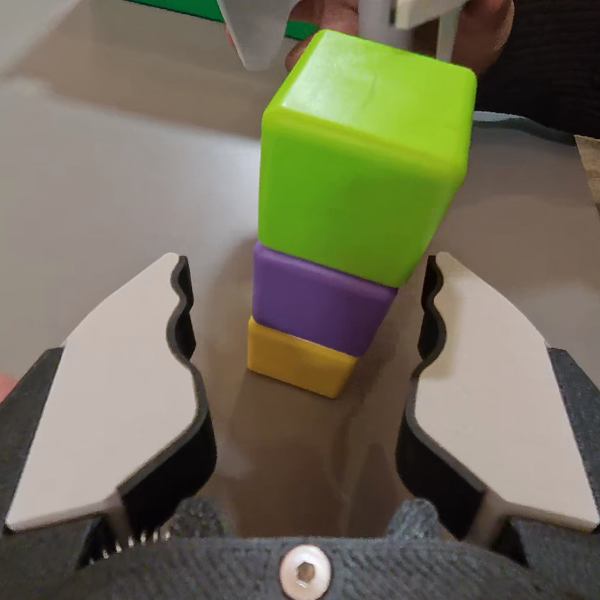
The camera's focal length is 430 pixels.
**Question:** How much deeper does the surface at (143,152) sit in the image than the surface at (537,483), in m? Leave out the unit.
**Answer:** 0.189

**Question:** Figure out the depth difference between the surface at (341,390) and the closer surface at (377,82)
(in m) Leave out the unit.
**Answer:** 0.084

**Question:** distance from the surface at (82,125) to the surface at (537,483), in m? Leave out the unit.
**Answer:** 0.289

**Question:** I'd like to know which is nearer the camera: the surface at (86,483) or the surface at (253,453).
**Answer:** surface at (86,483)

**Question:** What is the distance between the camera and the surface at (82,125), in m? Leave out the unit.
**Answer:** 0.258

